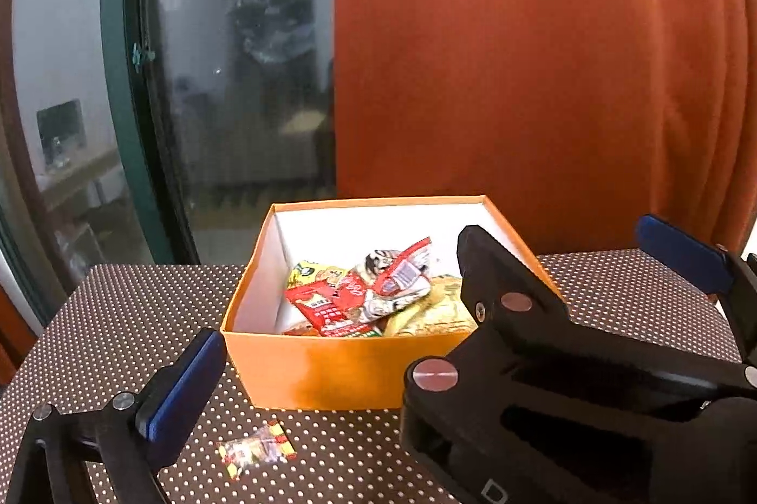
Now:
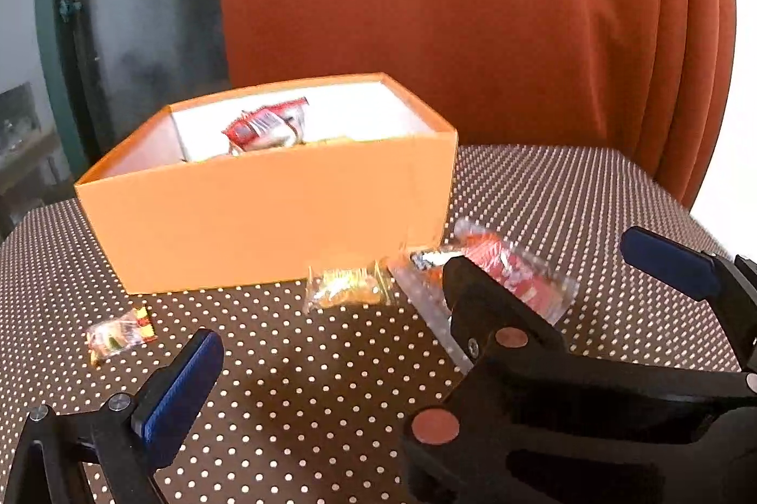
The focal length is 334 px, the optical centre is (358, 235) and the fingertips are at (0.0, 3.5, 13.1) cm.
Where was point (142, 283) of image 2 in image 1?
[274, 402]
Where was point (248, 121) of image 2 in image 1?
[392, 274]
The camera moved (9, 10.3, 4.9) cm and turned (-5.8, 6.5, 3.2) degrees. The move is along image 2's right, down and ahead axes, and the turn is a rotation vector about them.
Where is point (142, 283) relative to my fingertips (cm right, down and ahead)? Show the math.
Same point in image 1: (274, 402)
Lens distortion: too large to triangulate
Depth by eye ≈ 26.7 cm
Right of the camera ≈ -20.5 cm
Down from the camera ≈ 4.5 cm
From the fingertips = (right, down, depth) − fingertips = (-20.5, 4.5, 26.7) − (0.0, 3.5, 13.1) = (-20.5, 1.0, 13.6) cm
Is that point where the fingertips would close? no
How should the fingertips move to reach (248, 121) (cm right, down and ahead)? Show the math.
Same point in image 1: (392, 274)
Lens distortion: too large to triangulate
Depth by eye ≈ 27.1 cm
Right of the camera ≈ -9.7 cm
Down from the camera ≈ -10.1 cm
From the fingertips = (right, down, depth) − fingertips = (-9.7, -10.1, 27.1) − (0.0, 3.5, 13.1) = (-9.7, -13.6, 14.0) cm
Is that point where the fingertips would close? no
